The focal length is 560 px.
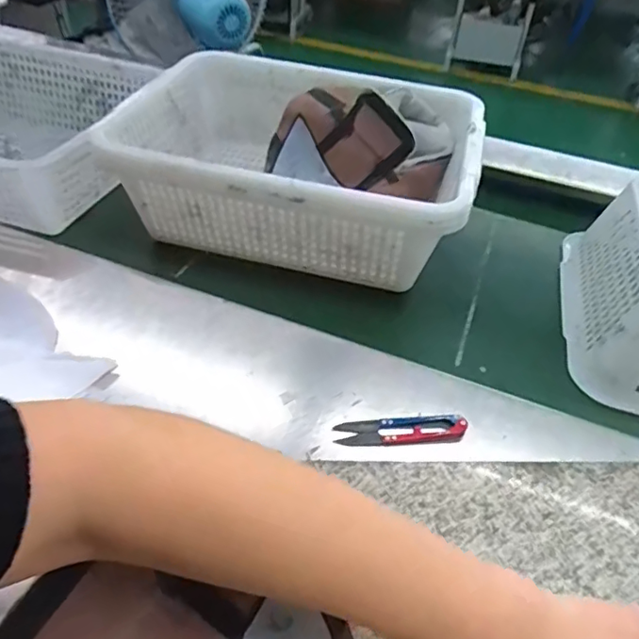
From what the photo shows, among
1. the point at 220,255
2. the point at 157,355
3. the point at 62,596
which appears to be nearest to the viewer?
the point at 62,596

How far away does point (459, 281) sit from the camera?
645 millimetres

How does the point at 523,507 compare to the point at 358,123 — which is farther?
the point at 358,123

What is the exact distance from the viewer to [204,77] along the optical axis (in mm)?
705

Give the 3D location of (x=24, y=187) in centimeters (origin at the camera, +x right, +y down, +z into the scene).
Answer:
(-32.7, -14.7, 61.6)

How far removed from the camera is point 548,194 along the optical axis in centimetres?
78.5

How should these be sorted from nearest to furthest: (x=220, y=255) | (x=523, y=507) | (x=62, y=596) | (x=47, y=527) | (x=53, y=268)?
(x=47, y=527) < (x=62, y=596) < (x=523, y=507) < (x=53, y=268) < (x=220, y=255)

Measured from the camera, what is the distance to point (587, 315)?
587 mm

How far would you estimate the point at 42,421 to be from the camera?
19.7 cm

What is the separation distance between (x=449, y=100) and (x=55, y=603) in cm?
65.8

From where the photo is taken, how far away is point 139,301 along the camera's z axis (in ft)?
1.82

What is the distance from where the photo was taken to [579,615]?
26.3 centimetres

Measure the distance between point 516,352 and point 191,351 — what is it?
0.34 metres

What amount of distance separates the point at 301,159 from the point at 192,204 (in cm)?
15.9

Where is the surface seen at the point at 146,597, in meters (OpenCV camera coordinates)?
(-0.086, 0.138, 0.277)

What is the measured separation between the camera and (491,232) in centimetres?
74.3

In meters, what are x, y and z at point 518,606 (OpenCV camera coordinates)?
(0.087, 0.125, 0.243)

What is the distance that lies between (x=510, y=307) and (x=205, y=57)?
501mm

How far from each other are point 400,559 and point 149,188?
0.47 meters

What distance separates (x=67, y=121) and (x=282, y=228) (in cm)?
48.4

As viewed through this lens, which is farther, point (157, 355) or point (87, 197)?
point (87, 197)

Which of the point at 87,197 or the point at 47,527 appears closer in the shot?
the point at 47,527

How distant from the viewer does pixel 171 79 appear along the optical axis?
0.68 metres
